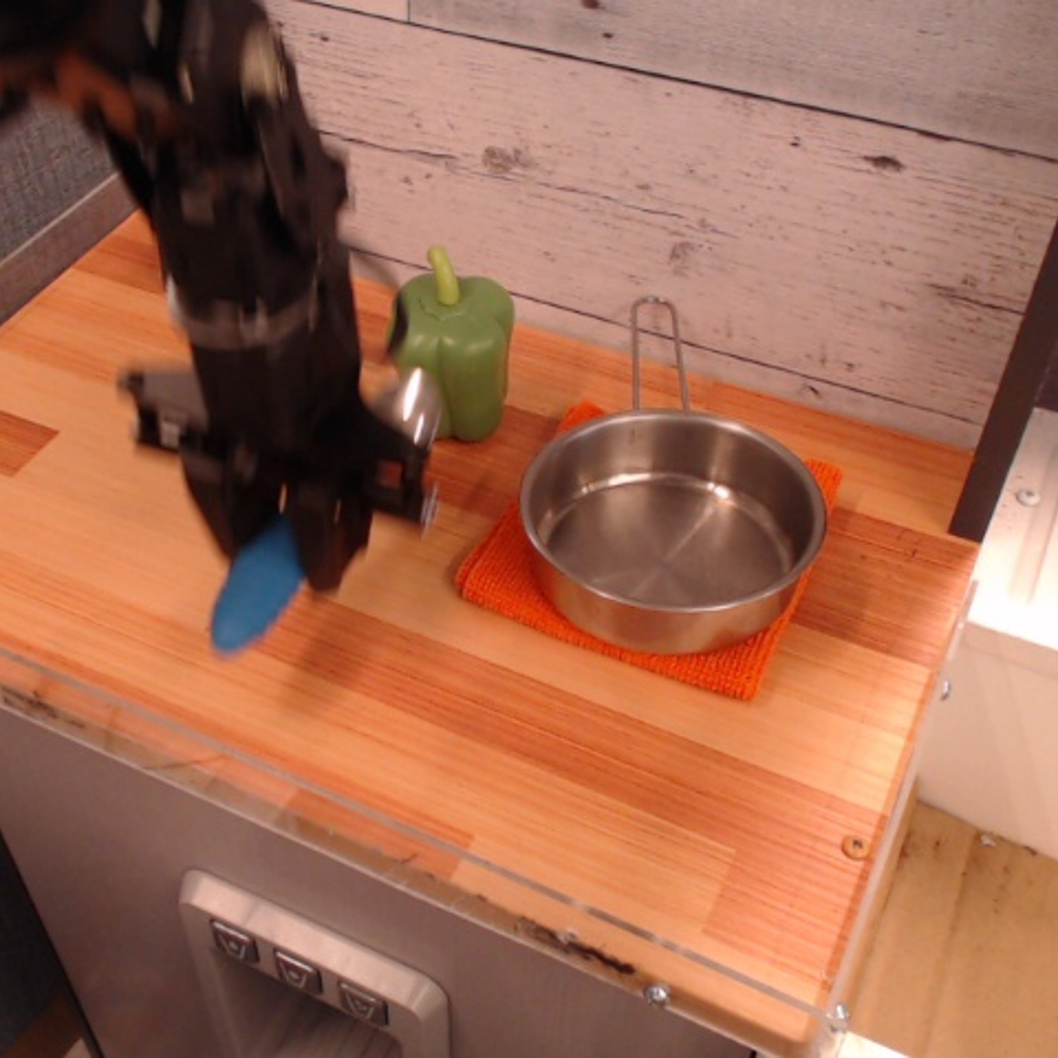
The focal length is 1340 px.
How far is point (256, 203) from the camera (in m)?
0.329
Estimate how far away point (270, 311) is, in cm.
35.1
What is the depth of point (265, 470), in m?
0.409
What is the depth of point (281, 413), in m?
0.375
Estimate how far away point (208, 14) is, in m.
0.277
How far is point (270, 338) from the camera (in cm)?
35.2
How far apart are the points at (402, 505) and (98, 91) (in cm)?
15.7
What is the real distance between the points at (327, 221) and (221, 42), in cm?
7.7
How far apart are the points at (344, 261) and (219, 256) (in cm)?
5.2
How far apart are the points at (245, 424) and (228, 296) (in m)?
0.047
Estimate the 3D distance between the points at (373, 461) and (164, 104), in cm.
13.1
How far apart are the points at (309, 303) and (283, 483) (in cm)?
7.1
